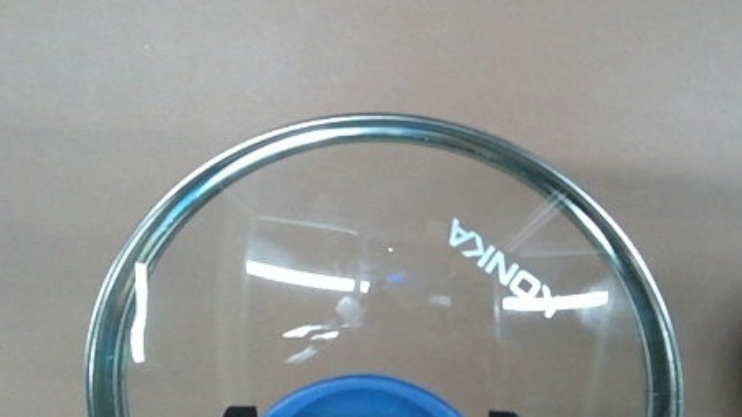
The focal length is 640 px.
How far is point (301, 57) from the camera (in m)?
0.45
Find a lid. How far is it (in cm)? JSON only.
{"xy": [364, 263], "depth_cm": 42.8}
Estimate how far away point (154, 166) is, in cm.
46.2
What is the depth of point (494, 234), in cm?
44.5
